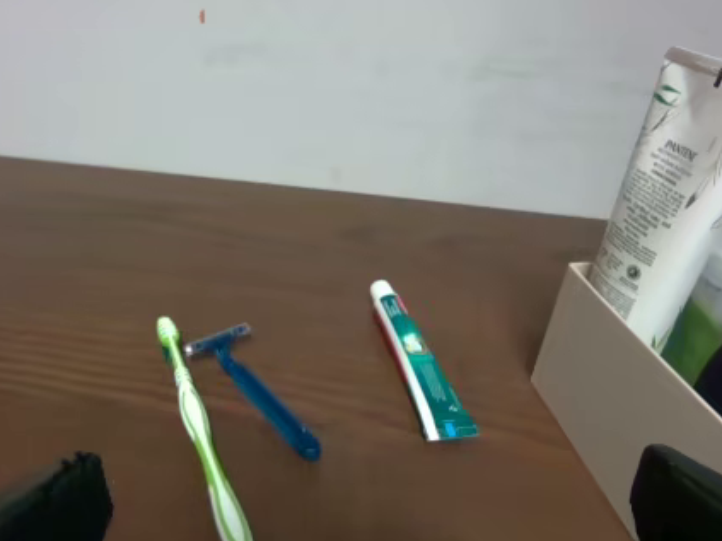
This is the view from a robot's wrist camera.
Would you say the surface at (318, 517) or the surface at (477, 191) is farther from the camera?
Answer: My answer is the surface at (477, 191).
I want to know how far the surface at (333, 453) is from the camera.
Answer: The camera is 30.6 cm from the surface at (333, 453).
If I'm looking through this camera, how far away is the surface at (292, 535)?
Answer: 26.2 cm from the camera.
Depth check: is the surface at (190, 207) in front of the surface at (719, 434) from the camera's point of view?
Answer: no
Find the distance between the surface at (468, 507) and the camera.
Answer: 28.2 cm from the camera.
